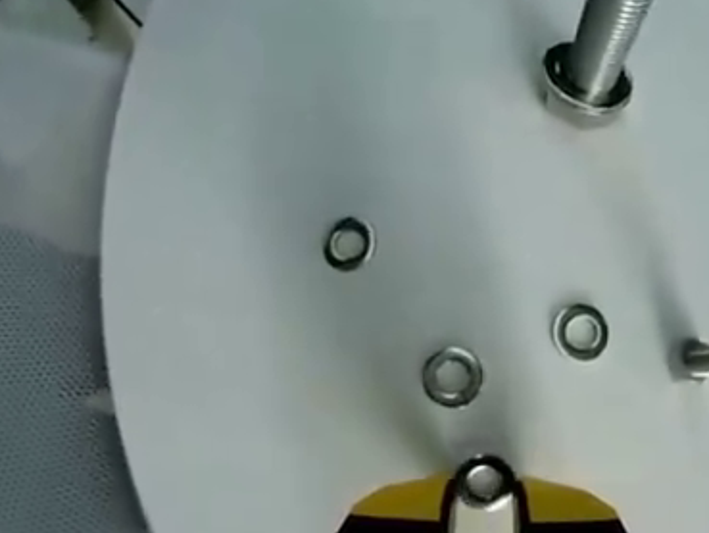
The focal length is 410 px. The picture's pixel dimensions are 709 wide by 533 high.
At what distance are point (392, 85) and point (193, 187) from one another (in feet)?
0.313

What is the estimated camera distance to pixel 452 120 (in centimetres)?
14.6

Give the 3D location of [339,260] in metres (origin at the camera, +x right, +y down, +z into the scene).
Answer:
(-0.005, -0.002, 0.142)

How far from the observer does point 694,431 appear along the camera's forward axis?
0.302 feet

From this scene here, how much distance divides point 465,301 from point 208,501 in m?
0.124

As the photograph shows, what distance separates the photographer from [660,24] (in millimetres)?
136

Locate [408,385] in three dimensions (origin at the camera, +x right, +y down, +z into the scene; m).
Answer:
(0.016, 0.037, 0.124)

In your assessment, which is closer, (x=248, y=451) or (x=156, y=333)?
(x=248, y=451)

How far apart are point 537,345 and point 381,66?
0.425 feet

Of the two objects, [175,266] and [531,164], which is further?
[175,266]

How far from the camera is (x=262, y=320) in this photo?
0.474 ft

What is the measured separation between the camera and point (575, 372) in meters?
0.111

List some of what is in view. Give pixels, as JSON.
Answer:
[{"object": "ring", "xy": [579, 85]}]

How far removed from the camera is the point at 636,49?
0.135 metres

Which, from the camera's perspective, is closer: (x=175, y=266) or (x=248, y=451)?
(x=248, y=451)

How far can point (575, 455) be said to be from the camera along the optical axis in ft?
0.340

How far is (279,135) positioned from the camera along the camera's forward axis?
0.542ft

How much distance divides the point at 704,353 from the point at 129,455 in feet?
0.739
